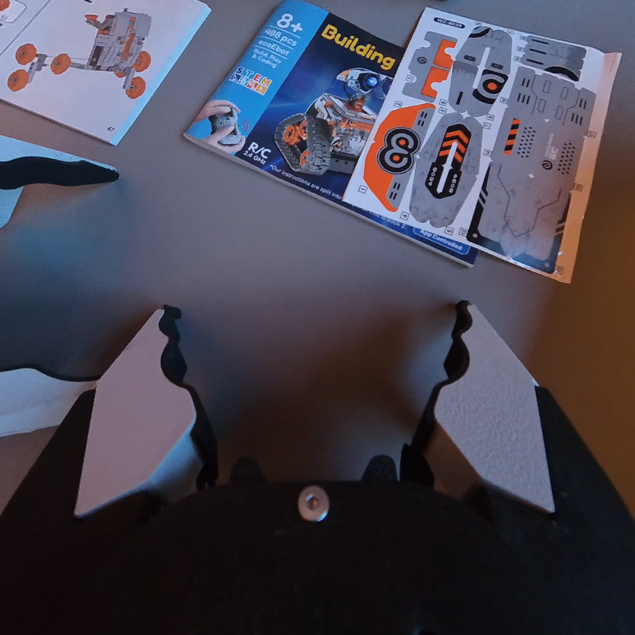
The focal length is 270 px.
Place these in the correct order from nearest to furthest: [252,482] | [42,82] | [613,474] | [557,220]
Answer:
[252,482]
[613,474]
[557,220]
[42,82]

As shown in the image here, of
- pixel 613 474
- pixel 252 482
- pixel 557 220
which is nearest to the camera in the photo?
pixel 252 482

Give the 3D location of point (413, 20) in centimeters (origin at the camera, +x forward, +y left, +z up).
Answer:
(18.3, -6.6, 20.4)

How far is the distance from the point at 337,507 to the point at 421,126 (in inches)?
7.84

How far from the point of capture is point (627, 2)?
0.184m

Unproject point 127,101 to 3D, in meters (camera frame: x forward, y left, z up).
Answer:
(0.169, 0.120, 0.137)

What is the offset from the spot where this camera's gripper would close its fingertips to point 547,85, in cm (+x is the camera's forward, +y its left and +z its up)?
(1.6, -14.8, 13.4)

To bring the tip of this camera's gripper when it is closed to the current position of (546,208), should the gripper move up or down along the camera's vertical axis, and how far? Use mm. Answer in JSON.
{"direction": "up", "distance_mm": 49}

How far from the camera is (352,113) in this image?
6.48 inches

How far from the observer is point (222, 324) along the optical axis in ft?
0.462

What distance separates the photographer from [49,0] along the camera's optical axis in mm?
184

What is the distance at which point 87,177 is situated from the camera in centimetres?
14.5

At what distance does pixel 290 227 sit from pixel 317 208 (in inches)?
0.76

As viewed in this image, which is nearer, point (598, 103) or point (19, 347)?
point (19, 347)

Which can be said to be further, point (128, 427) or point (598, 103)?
point (598, 103)

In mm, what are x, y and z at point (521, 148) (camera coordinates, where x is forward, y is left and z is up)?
(160, -122, 102)

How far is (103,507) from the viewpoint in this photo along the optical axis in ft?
0.175

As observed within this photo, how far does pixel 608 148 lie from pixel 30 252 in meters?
0.342

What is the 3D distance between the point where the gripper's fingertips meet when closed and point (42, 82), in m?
0.224

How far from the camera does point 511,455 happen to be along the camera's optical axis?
0.062 m

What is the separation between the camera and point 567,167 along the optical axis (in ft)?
0.517

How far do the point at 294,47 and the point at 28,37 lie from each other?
17.8 centimetres

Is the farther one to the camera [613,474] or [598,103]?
[598,103]

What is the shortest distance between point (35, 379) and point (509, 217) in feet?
0.755

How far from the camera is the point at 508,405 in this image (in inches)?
2.89

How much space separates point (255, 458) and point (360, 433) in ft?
0.170

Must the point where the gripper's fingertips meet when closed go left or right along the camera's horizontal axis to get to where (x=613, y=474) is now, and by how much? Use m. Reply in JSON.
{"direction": "right", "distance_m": 0.140}
